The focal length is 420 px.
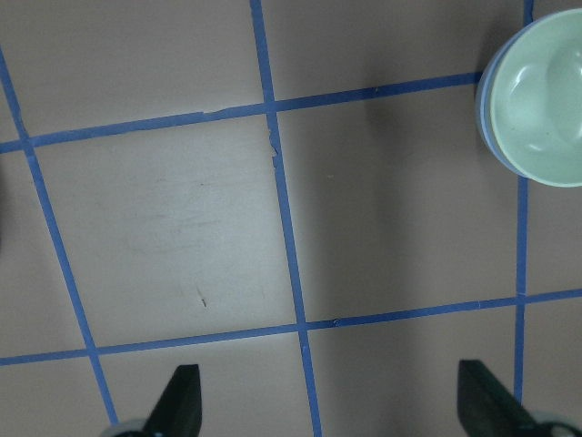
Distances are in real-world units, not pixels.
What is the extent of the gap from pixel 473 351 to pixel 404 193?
208mm

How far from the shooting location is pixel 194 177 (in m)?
0.421

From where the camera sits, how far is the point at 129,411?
0.506m

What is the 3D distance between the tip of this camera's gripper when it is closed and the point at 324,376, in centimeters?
35.4

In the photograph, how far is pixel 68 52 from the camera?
1.270ft

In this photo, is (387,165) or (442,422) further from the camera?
(442,422)

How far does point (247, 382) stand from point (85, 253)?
0.763ft

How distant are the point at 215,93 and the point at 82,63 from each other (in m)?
0.125

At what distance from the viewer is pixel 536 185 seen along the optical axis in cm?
42.3

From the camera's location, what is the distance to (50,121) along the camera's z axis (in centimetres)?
40.5

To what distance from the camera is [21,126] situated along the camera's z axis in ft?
1.335

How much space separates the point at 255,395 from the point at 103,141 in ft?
1.078

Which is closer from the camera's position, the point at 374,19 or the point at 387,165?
the point at 374,19

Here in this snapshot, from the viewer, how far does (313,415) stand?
507mm

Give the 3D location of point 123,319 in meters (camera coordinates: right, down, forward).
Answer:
(-0.189, 0.110, 0.469)

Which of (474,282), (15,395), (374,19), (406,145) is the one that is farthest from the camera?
(15,395)

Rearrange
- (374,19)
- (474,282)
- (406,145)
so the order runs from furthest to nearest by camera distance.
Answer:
(474,282)
(406,145)
(374,19)

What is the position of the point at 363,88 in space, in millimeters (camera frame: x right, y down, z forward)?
(66, -123, 396)

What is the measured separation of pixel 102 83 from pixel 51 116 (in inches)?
2.40

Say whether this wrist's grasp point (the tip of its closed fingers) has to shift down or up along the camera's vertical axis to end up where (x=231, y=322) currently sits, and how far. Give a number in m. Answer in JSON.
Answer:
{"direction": "down", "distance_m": 0.057}

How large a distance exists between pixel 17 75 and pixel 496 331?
557mm

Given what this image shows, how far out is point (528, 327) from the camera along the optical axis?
471 millimetres

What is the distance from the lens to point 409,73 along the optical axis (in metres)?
0.392

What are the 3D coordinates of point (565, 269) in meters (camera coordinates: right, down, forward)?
(0.291, 0.053, 0.450)

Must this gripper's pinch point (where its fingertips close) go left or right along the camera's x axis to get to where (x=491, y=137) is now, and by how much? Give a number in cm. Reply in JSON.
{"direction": "right", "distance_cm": 15.1}

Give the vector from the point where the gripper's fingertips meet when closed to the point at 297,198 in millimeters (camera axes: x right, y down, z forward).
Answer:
(-8, -80, 267)

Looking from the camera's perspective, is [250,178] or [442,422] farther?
[442,422]
